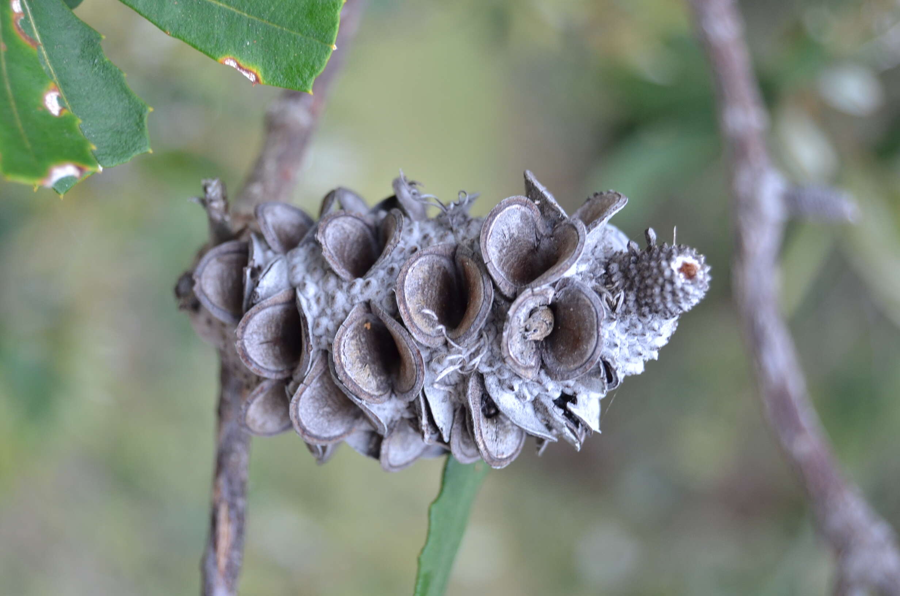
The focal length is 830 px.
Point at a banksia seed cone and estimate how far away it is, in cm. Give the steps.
Pixel: (443, 320)
Opposite edges: (216, 316), (706, 291)
Size in the image = √((706 - 216)² + (316 - 291)²) = 491 px
Actual size ≈ 8.0 cm
Depth = focal length × actual size / size in the image = 830 × 8.0 / 491 = 13.5 cm
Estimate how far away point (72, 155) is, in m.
0.11
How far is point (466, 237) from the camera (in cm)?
14.0
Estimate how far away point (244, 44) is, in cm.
12.6
